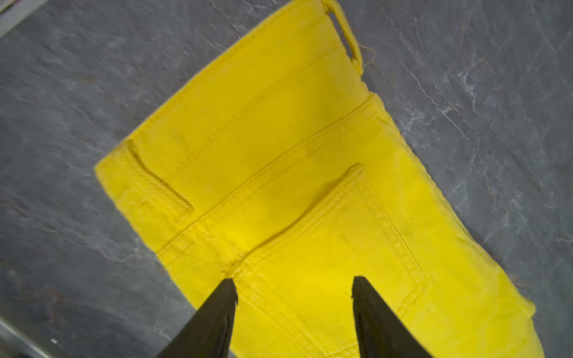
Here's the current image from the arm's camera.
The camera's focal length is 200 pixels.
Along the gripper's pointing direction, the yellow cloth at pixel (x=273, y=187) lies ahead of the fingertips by 0.07 m.
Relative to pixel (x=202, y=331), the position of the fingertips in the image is higher.
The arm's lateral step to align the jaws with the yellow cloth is 0.01 m left.
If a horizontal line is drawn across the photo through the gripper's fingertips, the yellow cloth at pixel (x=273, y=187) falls above it.
